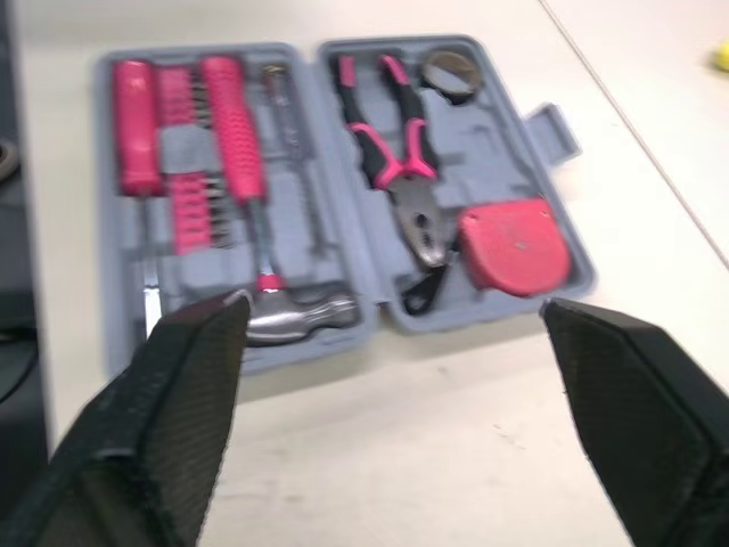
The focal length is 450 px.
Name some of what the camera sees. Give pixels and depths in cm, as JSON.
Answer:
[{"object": "tool case", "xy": [501, 143], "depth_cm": 28.5}]

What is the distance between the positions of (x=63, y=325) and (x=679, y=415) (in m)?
0.234

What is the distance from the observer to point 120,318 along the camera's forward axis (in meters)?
0.190

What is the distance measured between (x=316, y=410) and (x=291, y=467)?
0.027 m

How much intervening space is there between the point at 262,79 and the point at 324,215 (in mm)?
107

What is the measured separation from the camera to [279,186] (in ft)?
0.769

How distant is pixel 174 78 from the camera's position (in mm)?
253

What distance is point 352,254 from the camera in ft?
0.728

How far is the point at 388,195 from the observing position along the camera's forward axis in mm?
246

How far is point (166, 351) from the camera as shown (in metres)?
0.067

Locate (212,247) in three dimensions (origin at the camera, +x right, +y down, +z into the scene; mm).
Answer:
(-74, -14, 218)

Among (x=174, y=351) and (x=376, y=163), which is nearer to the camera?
(x=174, y=351)

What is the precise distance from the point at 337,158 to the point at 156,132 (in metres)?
0.096

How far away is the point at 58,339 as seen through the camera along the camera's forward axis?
204mm

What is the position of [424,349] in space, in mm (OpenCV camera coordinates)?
(30, 37, 233)

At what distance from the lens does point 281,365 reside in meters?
0.197

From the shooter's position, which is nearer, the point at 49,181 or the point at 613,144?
the point at 49,181
